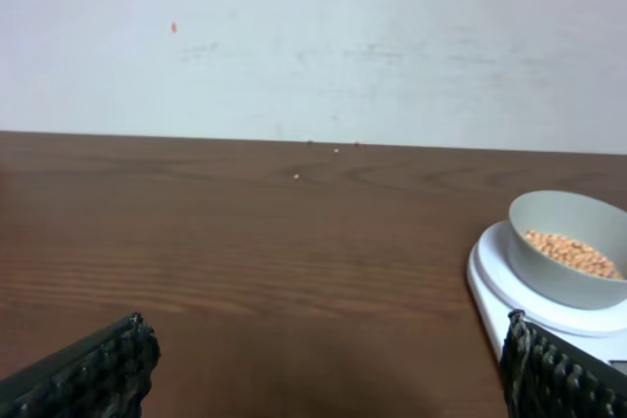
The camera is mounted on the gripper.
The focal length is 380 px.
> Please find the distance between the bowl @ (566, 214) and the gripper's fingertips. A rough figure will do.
The bowl is located 14 inches from the end effector's fingertips.
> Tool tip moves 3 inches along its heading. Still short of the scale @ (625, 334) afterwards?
yes
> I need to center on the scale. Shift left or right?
The scale lies to the gripper's right.
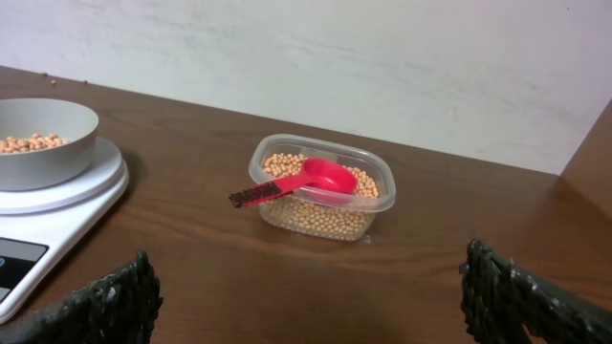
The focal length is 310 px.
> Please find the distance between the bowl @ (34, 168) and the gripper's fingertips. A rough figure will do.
The bowl @ (34, 168) is located 11 inches from the end effector's fingertips.
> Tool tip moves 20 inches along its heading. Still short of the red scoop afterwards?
no
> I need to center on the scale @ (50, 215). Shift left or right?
The scale lies to the gripper's left.
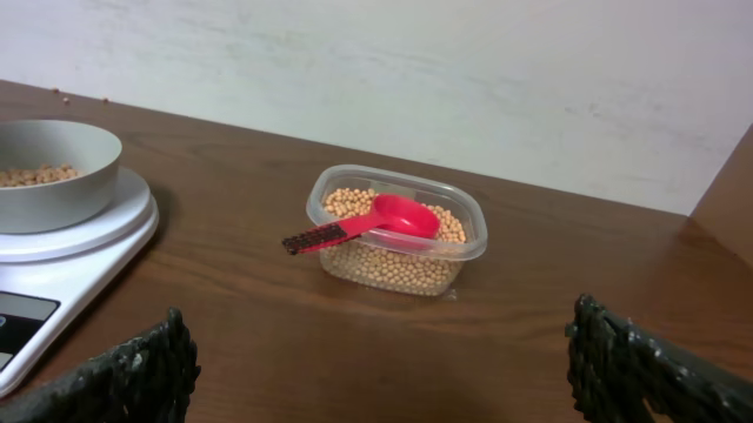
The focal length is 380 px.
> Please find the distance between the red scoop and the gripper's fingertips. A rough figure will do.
The red scoop is located 10 inches from the end effector's fingertips.
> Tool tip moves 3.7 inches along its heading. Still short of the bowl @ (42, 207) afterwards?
yes
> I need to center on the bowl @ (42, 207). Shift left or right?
The bowl @ (42, 207) lies to the gripper's left.
